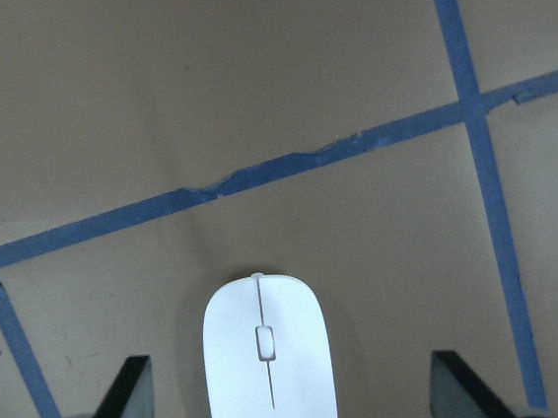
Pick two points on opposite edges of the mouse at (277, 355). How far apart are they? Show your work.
Real span ≈ 5.7 cm
Edges: (204, 363), (330, 350)
Span in the image = √((330 − 204)² + (363 − 350)²) = 127 px
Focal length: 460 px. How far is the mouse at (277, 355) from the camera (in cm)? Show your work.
Depth = focal length × real span ÷ span in the image = 460 × 5.7 ÷ 127 = 20.6 cm
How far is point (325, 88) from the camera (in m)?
0.206
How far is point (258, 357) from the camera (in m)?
0.204
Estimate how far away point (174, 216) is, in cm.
21.5
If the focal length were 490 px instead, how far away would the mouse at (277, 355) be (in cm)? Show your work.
Depth = focal length × real span ÷ span in the image = 490 × 5.7 ÷ 127 = 22.0 cm
